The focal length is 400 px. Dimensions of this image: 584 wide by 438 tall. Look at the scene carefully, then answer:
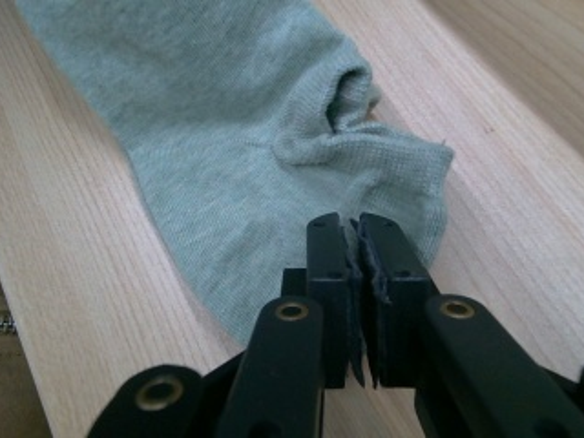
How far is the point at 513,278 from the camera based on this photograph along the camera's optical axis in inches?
4.25

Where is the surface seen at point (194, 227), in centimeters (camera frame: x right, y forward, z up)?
(-2.7, 11.4, -0.2)

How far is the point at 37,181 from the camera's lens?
0.145 metres

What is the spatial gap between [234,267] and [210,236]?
0.47 inches

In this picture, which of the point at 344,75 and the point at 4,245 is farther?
the point at 4,245

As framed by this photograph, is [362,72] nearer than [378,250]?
No

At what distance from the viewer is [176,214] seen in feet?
0.401

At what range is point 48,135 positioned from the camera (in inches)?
5.91

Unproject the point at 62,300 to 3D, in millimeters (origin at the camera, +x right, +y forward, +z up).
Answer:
(-72, 129, -26)

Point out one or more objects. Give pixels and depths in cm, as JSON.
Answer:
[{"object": "sock", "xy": [230, 137], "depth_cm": 12.7}]

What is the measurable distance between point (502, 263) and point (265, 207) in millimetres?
69

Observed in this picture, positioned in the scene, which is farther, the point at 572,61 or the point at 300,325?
the point at 572,61

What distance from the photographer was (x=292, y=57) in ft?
0.391

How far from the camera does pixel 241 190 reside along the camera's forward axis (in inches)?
4.53

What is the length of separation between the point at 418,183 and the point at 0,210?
141 mm

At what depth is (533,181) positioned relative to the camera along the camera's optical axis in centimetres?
11.5

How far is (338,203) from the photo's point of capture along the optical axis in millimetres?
105
